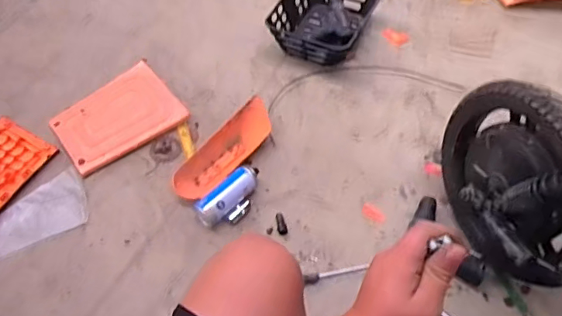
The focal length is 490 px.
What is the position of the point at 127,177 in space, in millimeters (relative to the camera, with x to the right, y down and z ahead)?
(-404, 52, 1247)

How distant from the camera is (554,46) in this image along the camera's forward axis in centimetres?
157.3

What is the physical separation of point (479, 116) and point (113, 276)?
873 mm

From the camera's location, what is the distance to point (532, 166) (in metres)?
0.920

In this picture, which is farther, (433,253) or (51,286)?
(51,286)

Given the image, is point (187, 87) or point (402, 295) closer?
point (402, 295)

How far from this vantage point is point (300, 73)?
1479mm

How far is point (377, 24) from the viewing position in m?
1.615

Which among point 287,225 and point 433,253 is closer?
point 433,253

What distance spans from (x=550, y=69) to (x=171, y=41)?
45.71 inches

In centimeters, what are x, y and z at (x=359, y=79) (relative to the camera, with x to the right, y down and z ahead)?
(22.9, -23.5, 147.4)

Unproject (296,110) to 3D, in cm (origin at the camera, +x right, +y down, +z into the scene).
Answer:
(4.2, -13.7, 140.7)

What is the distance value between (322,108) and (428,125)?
289 mm

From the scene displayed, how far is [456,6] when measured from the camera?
168.8 cm

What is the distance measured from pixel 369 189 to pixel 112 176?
664mm

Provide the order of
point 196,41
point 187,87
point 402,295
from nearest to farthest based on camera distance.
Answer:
point 402,295 → point 187,87 → point 196,41

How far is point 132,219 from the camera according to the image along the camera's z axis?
1.173 metres

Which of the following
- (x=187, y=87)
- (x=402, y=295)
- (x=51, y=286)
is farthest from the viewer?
(x=187, y=87)

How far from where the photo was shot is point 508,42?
62.93 inches

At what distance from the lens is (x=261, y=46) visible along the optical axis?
1.557 m

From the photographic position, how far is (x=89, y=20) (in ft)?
5.371

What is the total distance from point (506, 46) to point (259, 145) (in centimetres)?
87.4

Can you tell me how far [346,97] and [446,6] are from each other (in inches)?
21.87
